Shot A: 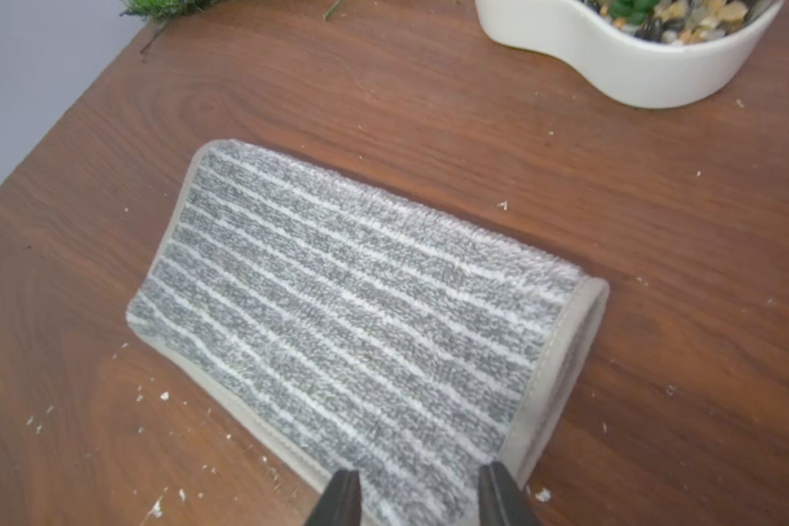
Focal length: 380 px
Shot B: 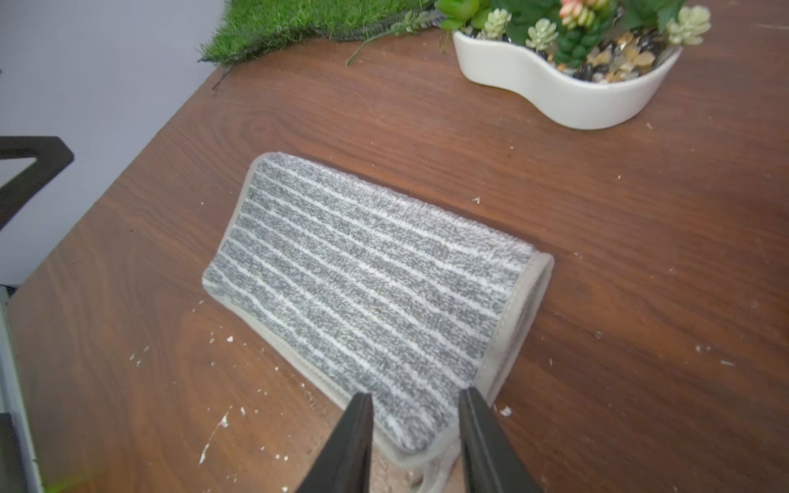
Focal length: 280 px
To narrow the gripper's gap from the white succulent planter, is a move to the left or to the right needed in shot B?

Right.

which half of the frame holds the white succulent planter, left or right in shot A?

Right.

